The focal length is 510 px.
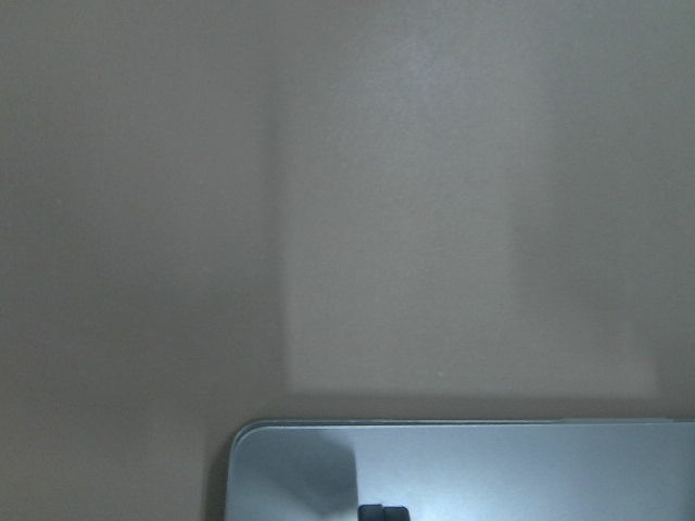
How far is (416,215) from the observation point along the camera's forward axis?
0.19m

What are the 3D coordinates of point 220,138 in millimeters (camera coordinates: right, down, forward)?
(-44, -43, 175)

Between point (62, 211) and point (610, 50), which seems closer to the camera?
point (62, 211)

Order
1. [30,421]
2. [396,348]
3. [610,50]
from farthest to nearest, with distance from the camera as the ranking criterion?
[610,50] > [396,348] > [30,421]

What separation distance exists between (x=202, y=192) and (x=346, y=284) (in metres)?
0.06

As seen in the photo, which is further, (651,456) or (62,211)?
(651,456)

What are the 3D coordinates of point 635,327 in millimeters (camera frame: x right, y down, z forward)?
(125, 28, 218)

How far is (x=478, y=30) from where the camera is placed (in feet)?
0.67

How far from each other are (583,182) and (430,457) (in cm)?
13.0

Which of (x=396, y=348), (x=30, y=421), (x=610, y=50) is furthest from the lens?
(x=610, y=50)

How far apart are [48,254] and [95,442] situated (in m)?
0.06

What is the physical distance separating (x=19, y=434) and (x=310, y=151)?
0.13 metres

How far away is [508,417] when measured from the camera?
19.9cm

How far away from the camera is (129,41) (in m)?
0.17

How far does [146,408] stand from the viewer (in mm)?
164

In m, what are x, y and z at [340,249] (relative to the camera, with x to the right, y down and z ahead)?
(-0.003, -0.005, 0.184)

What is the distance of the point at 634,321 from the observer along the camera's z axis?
218 mm

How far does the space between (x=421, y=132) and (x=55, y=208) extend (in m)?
0.13

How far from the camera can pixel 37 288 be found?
0.16 meters

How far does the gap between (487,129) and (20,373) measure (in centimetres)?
18.6

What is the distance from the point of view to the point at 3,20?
158mm

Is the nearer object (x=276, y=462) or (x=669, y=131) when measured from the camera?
(x=276, y=462)

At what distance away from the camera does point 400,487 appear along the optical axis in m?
0.18
